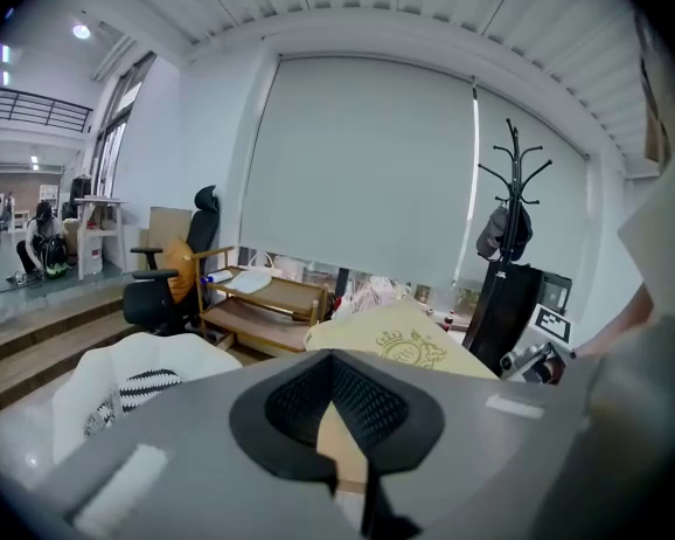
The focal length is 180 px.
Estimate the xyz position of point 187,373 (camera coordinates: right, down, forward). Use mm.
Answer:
(-617, 437, 534)

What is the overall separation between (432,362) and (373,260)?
1094 millimetres

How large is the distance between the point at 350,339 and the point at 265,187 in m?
1.377

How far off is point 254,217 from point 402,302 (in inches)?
53.63

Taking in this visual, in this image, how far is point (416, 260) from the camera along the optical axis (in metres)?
1.195

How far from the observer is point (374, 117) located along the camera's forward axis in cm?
101.7

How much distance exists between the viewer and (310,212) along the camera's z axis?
48.07 inches

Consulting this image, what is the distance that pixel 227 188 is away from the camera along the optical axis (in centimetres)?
106.7

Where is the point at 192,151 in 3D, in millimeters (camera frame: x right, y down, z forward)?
(-1209, -982, 1021)

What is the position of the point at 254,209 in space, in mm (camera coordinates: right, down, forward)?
(-662, -476, 1267)

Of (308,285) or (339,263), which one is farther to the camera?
(339,263)

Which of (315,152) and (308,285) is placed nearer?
(308,285)

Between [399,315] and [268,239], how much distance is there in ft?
4.207

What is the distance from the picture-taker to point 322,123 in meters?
1.069

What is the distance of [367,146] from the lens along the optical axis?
1.073 m

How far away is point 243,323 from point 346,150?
51.50 inches

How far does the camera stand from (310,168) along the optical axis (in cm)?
115.5

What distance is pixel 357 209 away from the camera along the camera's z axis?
1.176m

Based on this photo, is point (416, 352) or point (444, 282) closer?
point (416, 352)

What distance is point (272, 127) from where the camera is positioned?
1.113 meters

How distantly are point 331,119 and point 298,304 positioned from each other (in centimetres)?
130.8
